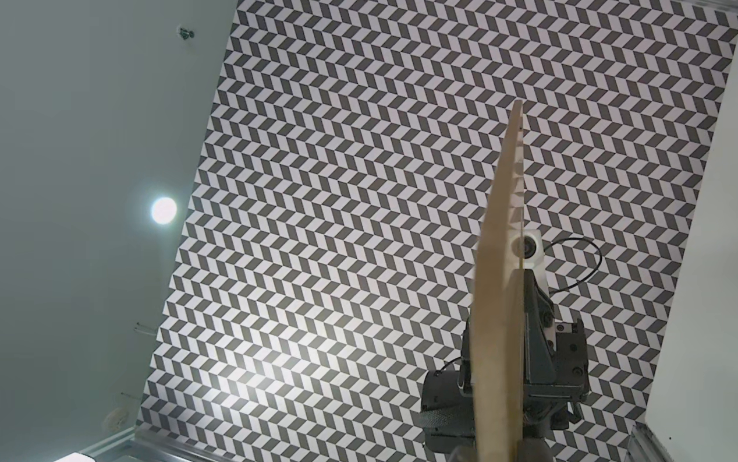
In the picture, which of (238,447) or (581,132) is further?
(238,447)

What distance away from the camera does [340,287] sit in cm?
73.8

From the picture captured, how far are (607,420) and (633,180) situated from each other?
37.9 centimetres

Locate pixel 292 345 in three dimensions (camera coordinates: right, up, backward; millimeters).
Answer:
(-127, -198, -772)

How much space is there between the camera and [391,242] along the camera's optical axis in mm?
704

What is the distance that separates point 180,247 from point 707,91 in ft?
3.21

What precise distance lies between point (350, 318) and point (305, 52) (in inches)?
18.18

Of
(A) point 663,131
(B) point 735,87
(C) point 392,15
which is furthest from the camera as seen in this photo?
(C) point 392,15

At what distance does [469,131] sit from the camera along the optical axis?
2.170ft

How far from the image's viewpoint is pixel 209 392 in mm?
831

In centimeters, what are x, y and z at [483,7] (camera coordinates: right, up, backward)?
(20.5, 36.7, -65.7)

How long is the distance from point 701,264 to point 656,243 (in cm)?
9.6

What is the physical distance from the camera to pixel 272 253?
783mm

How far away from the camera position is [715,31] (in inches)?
20.59

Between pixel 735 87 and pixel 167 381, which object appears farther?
pixel 167 381

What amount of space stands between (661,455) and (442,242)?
438 mm

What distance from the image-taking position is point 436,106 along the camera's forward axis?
682 millimetres

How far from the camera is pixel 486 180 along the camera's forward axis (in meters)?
0.65

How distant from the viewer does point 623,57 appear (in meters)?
0.58

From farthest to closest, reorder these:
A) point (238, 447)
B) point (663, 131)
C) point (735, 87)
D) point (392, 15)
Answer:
point (238, 447) > point (392, 15) > point (663, 131) > point (735, 87)

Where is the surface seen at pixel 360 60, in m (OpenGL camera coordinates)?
(-0.006, 0.286, -0.730)

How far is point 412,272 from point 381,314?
0.301ft

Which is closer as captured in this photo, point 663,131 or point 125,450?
point 663,131
